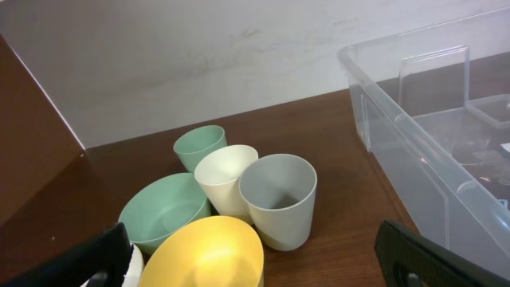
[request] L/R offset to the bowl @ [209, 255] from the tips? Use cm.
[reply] 5.1 centimetres left.
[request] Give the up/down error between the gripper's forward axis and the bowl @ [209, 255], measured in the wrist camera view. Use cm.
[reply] 16.8 centimetres down.
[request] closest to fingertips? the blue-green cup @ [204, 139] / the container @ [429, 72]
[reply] The blue-green cup.
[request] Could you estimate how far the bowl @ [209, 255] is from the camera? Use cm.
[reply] 29.0 centimetres.
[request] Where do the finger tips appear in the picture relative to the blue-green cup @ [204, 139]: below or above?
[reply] Below.
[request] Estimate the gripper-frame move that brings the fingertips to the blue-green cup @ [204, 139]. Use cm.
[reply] 8.2 centimetres left / 10.2 centimetres down / 30.0 centimetres forward.
